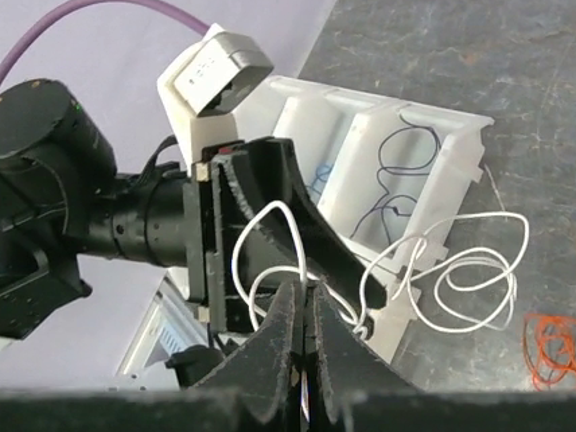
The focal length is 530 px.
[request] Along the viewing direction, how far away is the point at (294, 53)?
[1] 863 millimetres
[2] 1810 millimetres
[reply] 1
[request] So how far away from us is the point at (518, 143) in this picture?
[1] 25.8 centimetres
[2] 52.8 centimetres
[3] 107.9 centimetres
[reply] 2
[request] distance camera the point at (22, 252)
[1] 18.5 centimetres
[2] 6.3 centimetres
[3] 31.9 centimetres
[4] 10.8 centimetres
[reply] 3
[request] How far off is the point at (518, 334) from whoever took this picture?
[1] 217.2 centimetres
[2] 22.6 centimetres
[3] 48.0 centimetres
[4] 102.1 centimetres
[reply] 3
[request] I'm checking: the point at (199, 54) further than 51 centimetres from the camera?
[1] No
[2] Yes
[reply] 1
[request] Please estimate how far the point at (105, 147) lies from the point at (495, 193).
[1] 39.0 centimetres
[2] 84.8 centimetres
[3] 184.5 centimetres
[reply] 1
